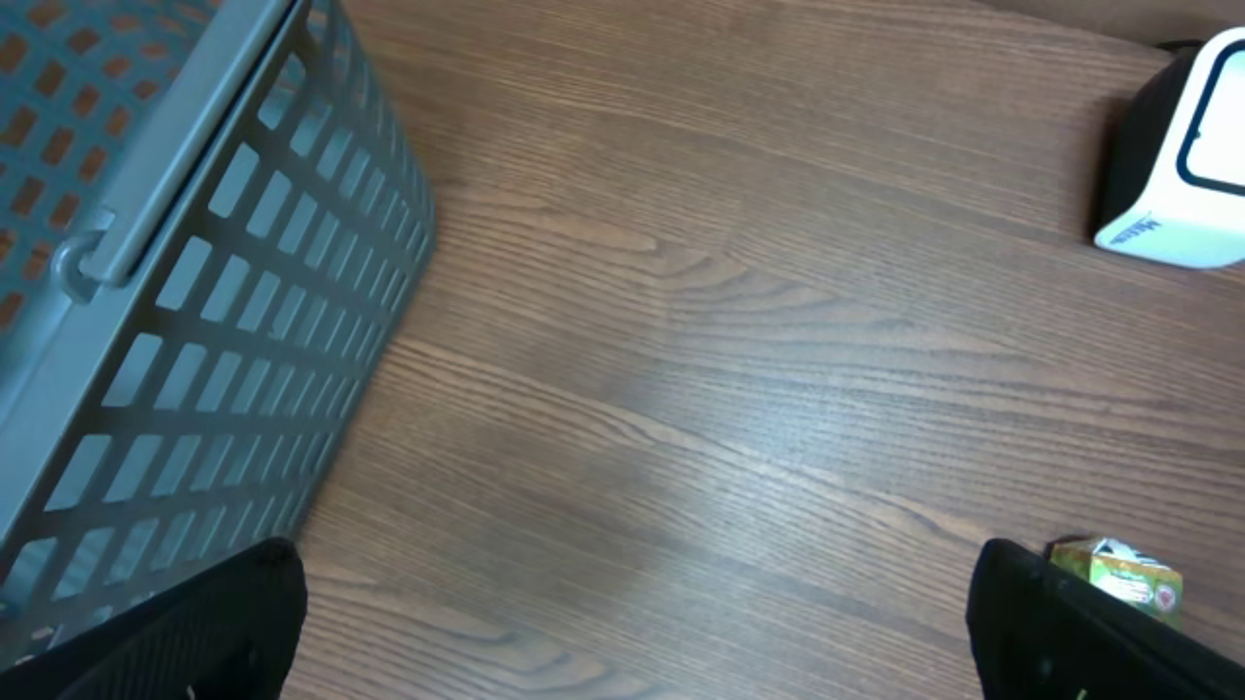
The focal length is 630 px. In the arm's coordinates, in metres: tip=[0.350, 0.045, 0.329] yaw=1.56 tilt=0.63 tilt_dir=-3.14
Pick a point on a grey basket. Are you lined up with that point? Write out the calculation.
Grey basket: at (201, 319)
Going straight down, the gripper lands at: (628, 490)
Gap right in the image ≈ -0.156 m
Gap up in the image ≈ 0.068 m
Image right, in the arm's axes = (cos(yaw), sin(yaw)) = (cos(1.56), sin(1.56)) = (0.011, 1.000)
Image up, in the arm's axes = (-sin(yaw), cos(yaw)) = (-1.000, 0.011)
Move = gap right × image right + gap up × image up = -0.156 × (0.011, 1.000) + 0.068 × (-1.000, 0.011) = (-0.070, -0.155) m
New position = tip + move = (0.350, 0.045) + (-0.070, -0.155) = (0.280, -0.110) m
Distance to move = √((-0.070)² + (-0.155)²) = 0.170 m
Lined up (within 0.02 m)? 0.170 ≥ 0.02, so no
